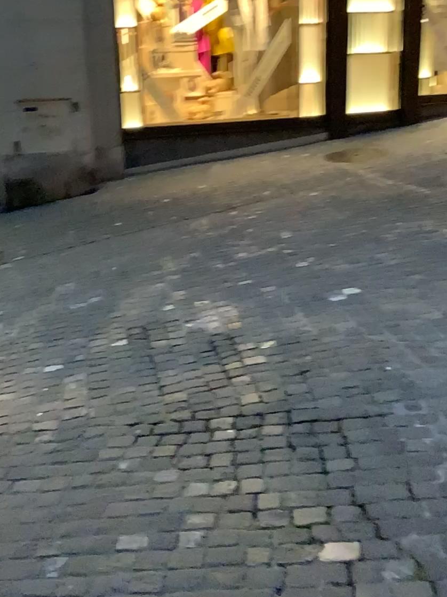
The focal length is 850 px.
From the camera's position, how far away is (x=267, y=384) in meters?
3.62

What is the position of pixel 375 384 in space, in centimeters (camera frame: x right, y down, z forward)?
(62, 35, 346)

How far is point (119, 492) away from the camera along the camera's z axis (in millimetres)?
2846

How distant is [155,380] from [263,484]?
1.14m

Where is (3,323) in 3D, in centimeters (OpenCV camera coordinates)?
(-126, 15, 489)

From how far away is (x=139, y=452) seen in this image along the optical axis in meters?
3.13

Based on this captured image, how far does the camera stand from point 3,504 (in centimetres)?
286

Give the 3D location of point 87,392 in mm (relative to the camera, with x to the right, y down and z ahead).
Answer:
(-600, 413, 3779)

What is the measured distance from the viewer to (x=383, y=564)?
227 cm

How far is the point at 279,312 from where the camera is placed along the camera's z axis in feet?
14.8

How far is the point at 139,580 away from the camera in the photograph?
2324 mm

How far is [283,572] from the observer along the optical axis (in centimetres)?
229

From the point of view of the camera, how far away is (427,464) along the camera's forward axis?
2775 millimetres
